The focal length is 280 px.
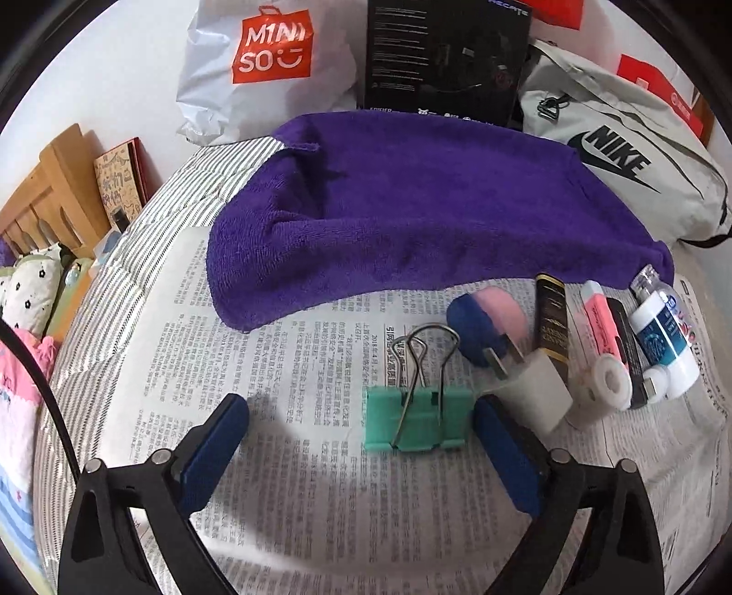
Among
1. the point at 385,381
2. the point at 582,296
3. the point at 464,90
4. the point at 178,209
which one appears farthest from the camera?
the point at 464,90

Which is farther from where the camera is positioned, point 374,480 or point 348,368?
point 348,368

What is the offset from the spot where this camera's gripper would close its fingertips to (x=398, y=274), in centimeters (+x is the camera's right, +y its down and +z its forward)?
(1.9, -5.7, 1.1)

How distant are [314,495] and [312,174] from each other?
0.201 m

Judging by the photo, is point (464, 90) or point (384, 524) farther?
point (464, 90)

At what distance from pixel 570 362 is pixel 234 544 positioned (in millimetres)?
188

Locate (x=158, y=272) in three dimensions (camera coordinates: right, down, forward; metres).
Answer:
(-0.144, -0.032, 0.159)

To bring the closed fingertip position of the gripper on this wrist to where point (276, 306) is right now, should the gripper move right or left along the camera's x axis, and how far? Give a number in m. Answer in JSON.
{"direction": "left", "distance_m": 0.042}

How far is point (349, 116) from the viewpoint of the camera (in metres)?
0.235

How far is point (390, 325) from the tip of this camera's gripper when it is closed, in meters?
0.035

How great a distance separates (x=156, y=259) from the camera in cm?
16.7

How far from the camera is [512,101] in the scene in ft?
0.857

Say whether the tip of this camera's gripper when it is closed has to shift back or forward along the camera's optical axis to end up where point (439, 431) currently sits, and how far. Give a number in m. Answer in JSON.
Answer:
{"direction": "back", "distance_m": 0.031}

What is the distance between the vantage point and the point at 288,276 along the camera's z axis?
0.416 feet

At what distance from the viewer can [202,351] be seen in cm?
12.6

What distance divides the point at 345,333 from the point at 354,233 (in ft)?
0.157

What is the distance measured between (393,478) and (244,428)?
63mm

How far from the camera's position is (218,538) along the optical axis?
0.250 feet

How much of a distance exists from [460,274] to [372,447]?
0.100 meters

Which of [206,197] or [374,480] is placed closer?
[374,480]

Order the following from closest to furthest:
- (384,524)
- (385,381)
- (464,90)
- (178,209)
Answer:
(384,524)
(385,381)
(178,209)
(464,90)

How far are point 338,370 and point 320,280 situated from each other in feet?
0.146

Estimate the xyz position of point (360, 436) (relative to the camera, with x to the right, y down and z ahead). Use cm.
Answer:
(-0.1, 4.8, 10.7)

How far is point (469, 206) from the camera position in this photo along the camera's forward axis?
0.191 m

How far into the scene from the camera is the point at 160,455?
2.41 inches

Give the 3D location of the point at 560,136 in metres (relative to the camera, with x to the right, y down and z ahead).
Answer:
(0.271, -0.248, 0.249)

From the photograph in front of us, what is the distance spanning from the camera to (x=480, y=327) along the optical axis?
0.118 metres
